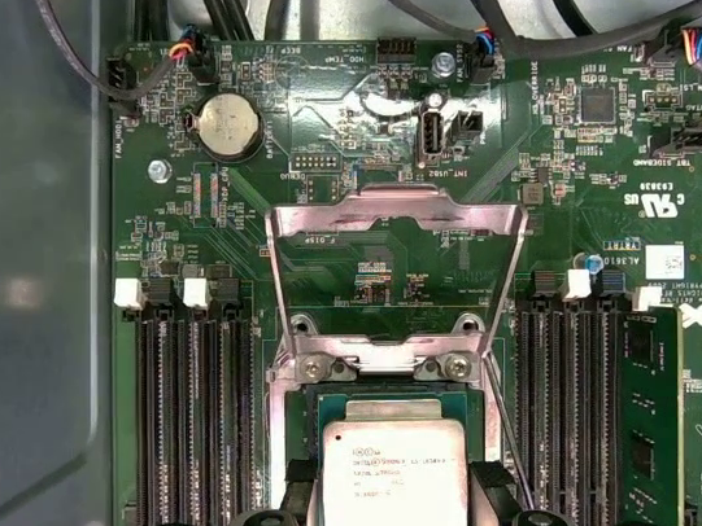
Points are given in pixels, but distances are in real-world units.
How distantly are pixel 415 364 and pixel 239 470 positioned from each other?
2.68 inches

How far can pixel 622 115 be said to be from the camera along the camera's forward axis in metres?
0.171

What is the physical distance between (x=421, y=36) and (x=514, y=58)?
3.4 centimetres

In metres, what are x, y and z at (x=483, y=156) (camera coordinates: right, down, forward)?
(0.044, -0.036, 0.171)

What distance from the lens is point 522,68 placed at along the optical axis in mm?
172

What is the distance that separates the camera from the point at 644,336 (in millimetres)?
150

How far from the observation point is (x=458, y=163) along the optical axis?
17.1 centimetres

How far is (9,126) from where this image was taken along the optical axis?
128 millimetres

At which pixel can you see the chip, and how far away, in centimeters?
(396,499), 14.1 centimeters

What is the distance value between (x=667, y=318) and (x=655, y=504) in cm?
5.5

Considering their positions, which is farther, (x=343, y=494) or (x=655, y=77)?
(x=655, y=77)

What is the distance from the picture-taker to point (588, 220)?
0.170 meters

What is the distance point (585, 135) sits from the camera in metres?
0.171

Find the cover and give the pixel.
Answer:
(399,213)

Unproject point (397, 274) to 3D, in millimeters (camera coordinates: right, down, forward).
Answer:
(16, 4, 170)

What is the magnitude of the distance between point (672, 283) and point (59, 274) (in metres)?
0.193

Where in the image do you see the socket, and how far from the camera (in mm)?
(299, 417), 167 mm

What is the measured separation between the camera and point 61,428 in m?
0.146

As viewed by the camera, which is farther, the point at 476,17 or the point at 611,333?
the point at 476,17

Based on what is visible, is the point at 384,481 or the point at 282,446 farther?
the point at 282,446
